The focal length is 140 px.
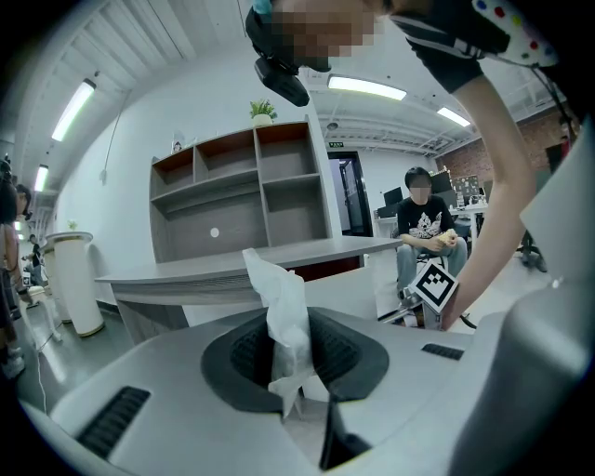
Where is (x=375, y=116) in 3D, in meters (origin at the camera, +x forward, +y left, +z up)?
(2.157, -1.647, 2.556)

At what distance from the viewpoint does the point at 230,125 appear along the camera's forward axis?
64.8cm

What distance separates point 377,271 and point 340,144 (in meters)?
2.66

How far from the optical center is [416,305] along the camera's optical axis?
177 millimetres

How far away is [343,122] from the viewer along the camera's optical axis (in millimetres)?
2282

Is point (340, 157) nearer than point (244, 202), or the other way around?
point (244, 202)

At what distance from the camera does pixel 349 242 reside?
14.89 inches

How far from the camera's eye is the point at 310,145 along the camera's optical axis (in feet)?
2.00

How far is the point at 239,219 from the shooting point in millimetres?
679

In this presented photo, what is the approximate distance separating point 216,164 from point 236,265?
2.207 feet

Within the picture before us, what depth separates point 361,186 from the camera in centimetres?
350.7

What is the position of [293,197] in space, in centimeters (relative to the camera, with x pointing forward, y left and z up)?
(68.3, 1.6, 20.4)

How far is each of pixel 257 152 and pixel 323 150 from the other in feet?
1.21

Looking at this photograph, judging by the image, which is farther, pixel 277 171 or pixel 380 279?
pixel 380 279

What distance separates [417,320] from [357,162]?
4.18 m

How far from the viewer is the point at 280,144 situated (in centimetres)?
66.9

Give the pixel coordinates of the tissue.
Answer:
(284,316)

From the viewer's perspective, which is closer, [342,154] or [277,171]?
[277,171]
